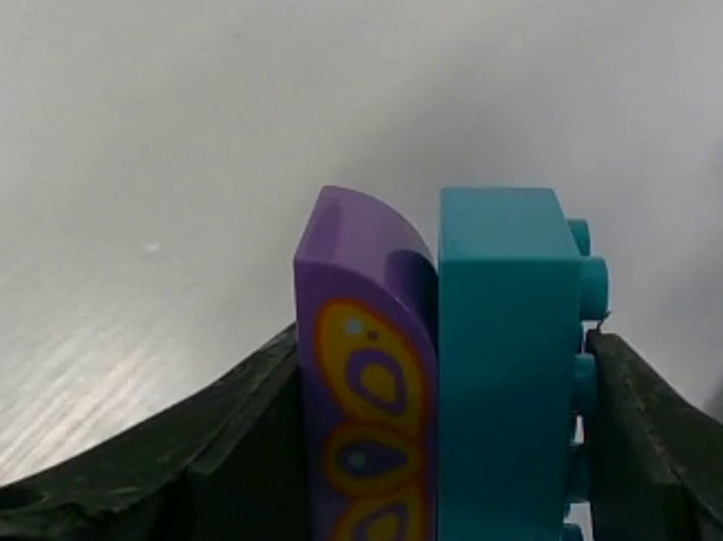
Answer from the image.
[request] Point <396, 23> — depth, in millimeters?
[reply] approx. 279 mm
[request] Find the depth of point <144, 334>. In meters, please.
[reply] approx. 0.26 m
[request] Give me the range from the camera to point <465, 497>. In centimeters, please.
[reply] approx. 13 cm
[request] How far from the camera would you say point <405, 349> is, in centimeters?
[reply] approx. 12 cm
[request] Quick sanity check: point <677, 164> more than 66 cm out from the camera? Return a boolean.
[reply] false
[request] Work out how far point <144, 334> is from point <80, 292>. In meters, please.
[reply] approx. 0.02 m
